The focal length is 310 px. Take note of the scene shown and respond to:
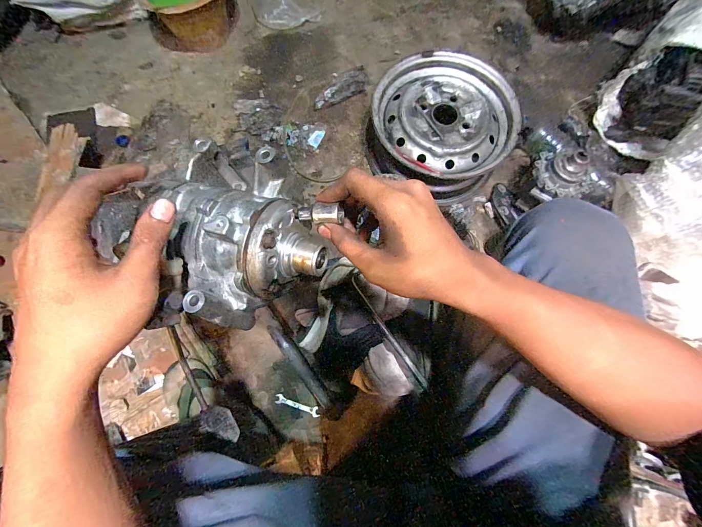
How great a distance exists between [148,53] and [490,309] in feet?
3.996

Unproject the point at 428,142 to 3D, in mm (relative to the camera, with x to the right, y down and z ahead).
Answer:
(179, -279, 715)

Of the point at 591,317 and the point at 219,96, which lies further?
the point at 219,96

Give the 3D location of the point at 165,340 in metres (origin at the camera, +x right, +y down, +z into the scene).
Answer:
(-0.400, 0.165, 0.670)

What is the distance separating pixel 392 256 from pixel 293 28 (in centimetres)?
104.3

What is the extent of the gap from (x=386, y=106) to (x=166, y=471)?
0.801 m

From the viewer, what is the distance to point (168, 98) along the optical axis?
0.917 meters

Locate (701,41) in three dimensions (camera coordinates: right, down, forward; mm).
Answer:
(761, -482, 675)

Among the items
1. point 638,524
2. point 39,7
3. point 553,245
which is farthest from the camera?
point 39,7

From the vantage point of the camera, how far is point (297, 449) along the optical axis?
664 millimetres

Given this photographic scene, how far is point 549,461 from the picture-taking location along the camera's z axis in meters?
0.329

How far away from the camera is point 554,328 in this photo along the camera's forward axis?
0.242 m

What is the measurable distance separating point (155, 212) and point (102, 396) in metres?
0.670

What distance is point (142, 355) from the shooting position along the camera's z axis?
0.669m

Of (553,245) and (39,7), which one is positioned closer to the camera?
(553,245)

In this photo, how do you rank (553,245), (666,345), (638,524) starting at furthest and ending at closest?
(638,524), (553,245), (666,345)

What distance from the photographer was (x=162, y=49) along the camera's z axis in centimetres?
94.9

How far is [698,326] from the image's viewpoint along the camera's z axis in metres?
0.685

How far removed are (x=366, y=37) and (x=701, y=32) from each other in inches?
31.23

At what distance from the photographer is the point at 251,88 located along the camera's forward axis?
89.0cm

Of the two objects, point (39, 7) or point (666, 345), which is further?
point (39, 7)

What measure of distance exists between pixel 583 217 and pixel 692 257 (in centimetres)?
64.5

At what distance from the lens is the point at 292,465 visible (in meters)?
0.626
